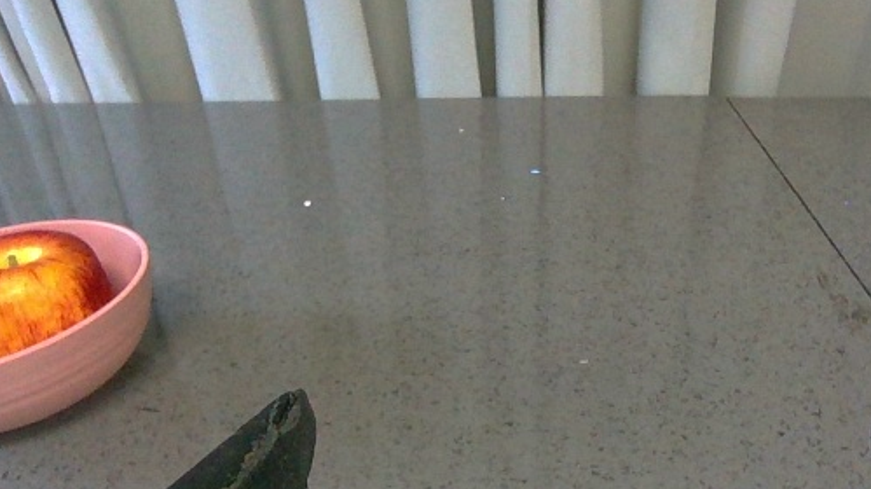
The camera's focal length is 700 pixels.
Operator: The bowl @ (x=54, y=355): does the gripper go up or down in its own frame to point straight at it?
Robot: down
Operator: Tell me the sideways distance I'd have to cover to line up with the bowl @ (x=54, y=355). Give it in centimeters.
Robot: left: 20.6 cm
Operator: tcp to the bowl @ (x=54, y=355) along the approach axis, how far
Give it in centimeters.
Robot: 15.6 cm
